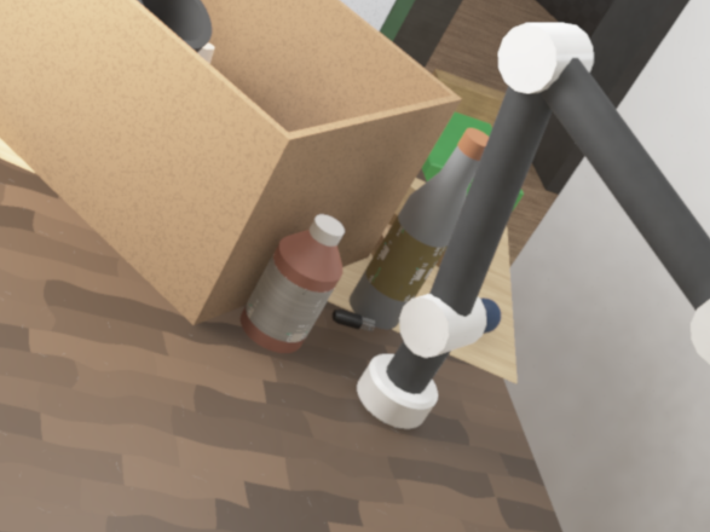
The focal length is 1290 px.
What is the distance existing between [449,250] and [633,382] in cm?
61.4

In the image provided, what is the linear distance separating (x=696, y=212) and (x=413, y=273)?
20.33 inches

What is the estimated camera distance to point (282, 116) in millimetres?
1465

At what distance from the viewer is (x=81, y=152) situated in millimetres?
1243

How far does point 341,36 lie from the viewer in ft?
4.580

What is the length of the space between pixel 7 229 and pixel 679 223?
605 millimetres

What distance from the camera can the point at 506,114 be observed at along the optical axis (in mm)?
1099

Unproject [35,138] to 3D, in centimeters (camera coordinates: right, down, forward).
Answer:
(-31.5, -12.6, 127.4)

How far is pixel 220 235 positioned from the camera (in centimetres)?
116.6

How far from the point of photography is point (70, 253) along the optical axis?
121.1 centimetres

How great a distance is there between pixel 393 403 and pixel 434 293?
11.6 cm

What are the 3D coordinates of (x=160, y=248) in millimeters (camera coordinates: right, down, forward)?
(-183, -16, 1212)

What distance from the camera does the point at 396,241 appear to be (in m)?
1.302

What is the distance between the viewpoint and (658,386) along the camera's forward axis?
1.633 m

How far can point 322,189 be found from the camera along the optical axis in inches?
48.15

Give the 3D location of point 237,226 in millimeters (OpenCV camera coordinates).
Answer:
(-105, -35, 1153)
